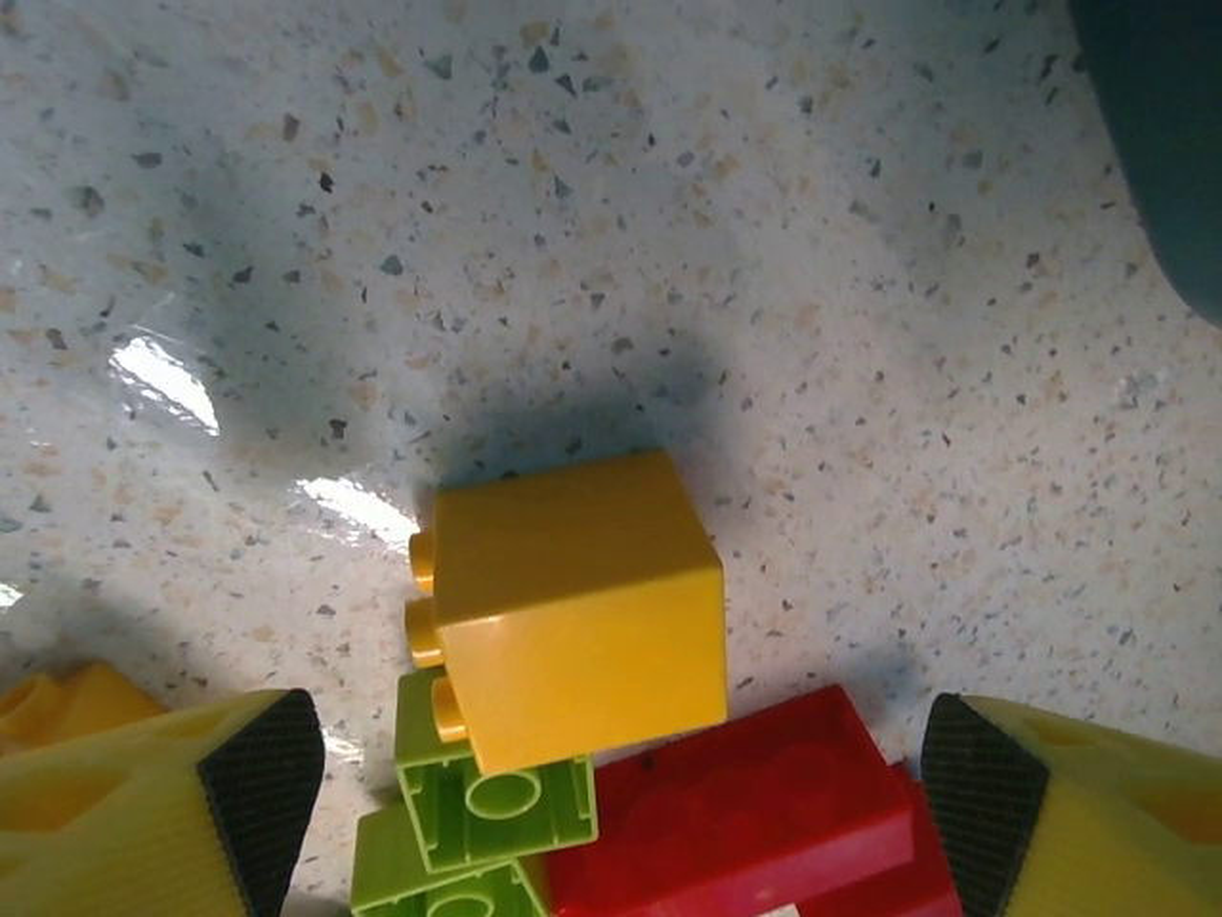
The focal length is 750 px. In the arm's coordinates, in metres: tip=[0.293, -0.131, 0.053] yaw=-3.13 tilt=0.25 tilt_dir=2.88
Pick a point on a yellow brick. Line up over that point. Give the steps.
Yellow brick: at (573, 602)
Going straight down, the gripper lands at: (602, 668)
Gap right in the picture ≈ -0.003 m
Gap up in the picture ≈ 0.012 m
Picture right, in the arm's axes = (cos(yaw), sin(yaw)) = (cos(-3.13), sin(-3.13)) = (-1.000, -0.012)
Picture up, in the arm's axes = (-sin(yaw), cos(yaw)) = (0.012, -1.000)
Move = gap right * picture right + gap up * picture up = -0.003 * (-1.000, -0.012) + 0.012 * (0.012, -1.000) = (0.003, -0.012) m
New position = tip + move = (0.293, -0.131) + (0.003, -0.012) = (0.296, -0.143) m
Distance to move = sqrt(0.003^2 + (-0.012)^2) = 0.012 m
Lined up to begin with (within 0.02 m)? 0.012 < 0.02, so yes
